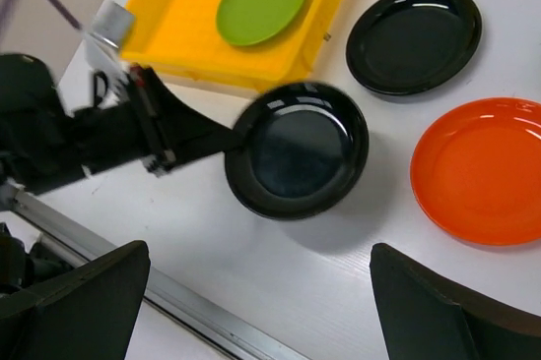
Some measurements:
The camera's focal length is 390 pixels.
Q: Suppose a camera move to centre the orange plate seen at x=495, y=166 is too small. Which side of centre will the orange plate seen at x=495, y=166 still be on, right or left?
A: Right.
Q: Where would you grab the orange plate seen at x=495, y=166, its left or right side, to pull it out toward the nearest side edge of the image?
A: Right.
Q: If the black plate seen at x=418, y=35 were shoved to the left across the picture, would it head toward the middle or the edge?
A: The middle.
